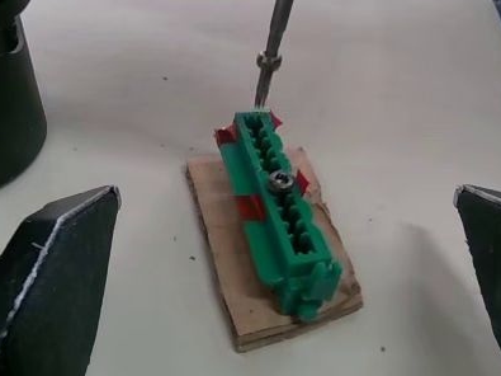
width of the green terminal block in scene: 13 mm
